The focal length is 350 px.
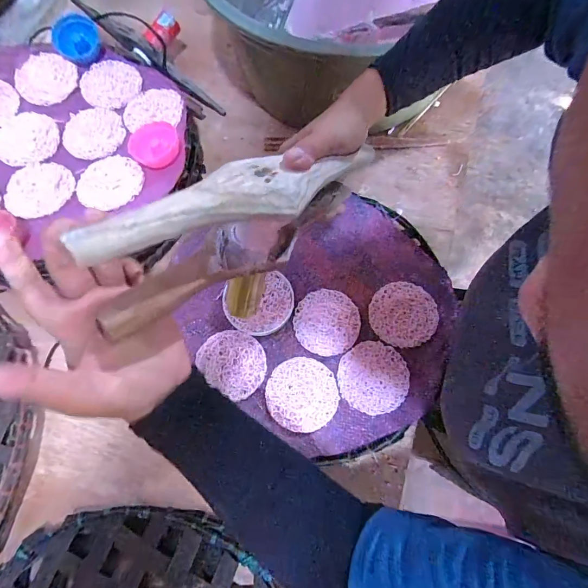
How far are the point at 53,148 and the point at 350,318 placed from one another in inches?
17.19

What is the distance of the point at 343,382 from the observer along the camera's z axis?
406mm

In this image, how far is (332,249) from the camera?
0.465m

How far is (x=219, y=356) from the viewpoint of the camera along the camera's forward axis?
41.4 cm

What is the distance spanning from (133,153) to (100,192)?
6.1 cm

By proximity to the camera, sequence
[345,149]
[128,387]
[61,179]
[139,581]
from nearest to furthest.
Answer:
1. [128,387]
2. [345,149]
3. [139,581]
4. [61,179]

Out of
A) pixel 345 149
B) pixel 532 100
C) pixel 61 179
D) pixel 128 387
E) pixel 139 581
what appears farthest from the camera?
pixel 532 100

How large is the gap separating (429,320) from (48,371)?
1.222ft

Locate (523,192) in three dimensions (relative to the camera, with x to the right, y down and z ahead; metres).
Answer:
(0.881, -0.389, 1.359)

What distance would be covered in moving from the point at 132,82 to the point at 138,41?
0.096 meters

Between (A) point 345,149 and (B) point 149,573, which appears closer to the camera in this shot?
(A) point 345,149

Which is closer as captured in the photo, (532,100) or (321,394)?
(321,394)

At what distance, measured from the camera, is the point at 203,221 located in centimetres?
22.5

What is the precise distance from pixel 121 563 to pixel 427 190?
566 mm

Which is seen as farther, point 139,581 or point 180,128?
point 180,128

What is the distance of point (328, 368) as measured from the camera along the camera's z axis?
414 mm

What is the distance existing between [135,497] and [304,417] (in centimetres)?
20.0

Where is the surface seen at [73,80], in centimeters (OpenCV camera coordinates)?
(-30.3, -29.3, 48.5)

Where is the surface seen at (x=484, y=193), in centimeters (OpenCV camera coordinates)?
(74.6, -39.2, 138.3)

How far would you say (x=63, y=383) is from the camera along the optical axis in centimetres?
20.6

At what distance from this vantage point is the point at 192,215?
0.717 feet

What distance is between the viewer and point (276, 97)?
1.701 feet

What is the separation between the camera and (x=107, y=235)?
190mm
